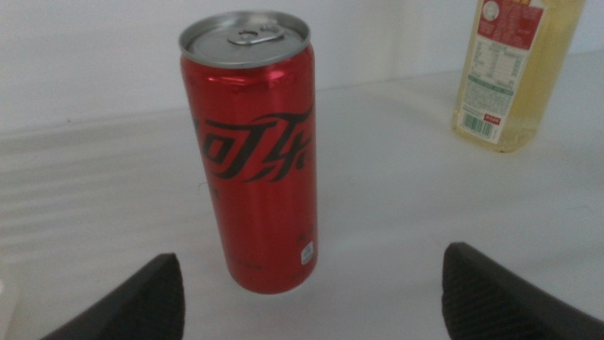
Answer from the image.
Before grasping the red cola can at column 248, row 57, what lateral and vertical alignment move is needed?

left: 0.024m and up: 0.054m

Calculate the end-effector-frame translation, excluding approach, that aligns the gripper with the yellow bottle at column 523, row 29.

right: 0.142m and up: 0.057m

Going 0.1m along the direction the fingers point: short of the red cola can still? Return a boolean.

false

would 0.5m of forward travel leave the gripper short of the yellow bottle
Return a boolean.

false

